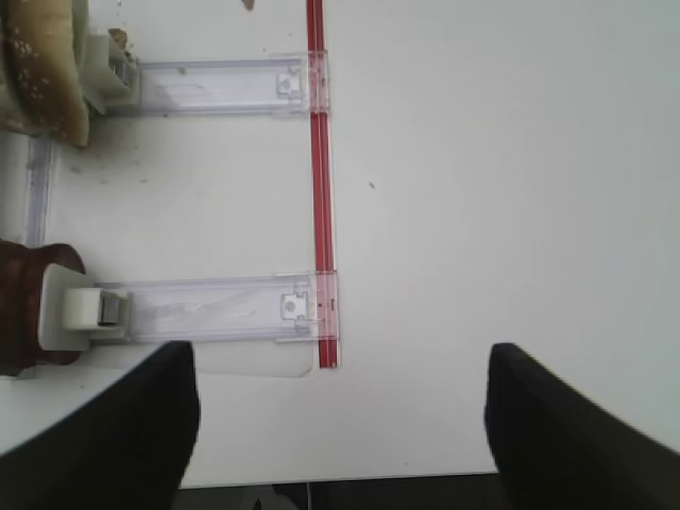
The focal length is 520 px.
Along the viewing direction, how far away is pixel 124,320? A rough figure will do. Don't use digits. Two hundred eighty-one millimetres
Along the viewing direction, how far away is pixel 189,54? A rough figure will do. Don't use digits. Three hundred twenty-one millimetres
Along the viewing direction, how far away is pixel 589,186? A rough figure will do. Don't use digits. Three hundred nine millimetres
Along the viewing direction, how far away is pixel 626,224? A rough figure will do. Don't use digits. Three hundred five millimetres
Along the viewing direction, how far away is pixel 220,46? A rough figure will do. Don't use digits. Three hundred twenty-three millimetres
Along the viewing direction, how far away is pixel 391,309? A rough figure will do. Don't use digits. Two hundred ninety-two millimetres
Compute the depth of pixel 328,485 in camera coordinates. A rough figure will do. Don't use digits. Two hundred seventy-seven millimetres
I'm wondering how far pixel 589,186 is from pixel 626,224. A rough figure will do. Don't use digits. Thirty millimetres
